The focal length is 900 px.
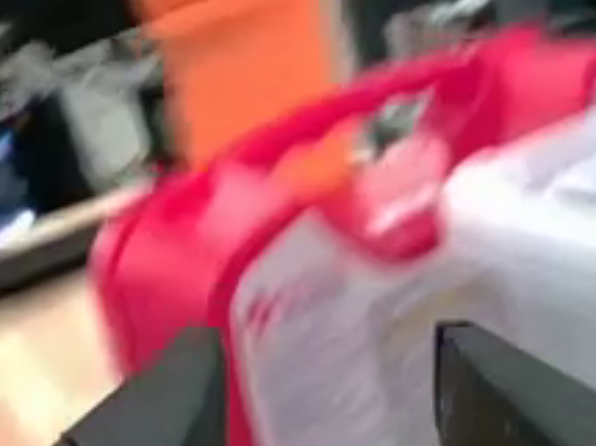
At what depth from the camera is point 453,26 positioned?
223.9cm

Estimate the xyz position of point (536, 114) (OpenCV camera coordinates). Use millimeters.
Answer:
(95, -43, 366)

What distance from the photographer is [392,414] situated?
1.011 feet

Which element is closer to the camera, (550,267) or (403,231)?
(550,267)

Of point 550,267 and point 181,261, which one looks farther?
point 181,261

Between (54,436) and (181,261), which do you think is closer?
(181,261)

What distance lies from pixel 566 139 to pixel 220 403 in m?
0.22

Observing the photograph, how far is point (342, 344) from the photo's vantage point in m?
0.29

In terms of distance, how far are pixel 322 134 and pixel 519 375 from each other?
10.25 inches

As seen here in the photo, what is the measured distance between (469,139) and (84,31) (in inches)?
8.83

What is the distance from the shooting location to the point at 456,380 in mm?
98

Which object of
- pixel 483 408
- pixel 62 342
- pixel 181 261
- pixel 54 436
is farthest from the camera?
pixel 62 342

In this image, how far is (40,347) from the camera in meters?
0.63

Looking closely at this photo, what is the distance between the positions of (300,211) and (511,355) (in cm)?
18.3

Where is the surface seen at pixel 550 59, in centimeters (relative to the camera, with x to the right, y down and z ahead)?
(10.1, -6.6, 36.7)

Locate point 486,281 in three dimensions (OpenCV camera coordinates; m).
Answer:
(0.068, 0.021, 0.332)

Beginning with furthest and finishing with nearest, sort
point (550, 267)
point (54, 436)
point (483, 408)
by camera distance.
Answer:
point (54, 436) > point (550, 267) > point (483, 408)

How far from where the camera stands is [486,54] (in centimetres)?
38.0

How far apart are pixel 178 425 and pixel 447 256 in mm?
250

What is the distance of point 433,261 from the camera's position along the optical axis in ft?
1.03

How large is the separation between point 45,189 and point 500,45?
299.6 cm

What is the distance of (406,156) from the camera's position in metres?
0.39

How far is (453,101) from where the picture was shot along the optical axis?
1.266 ft
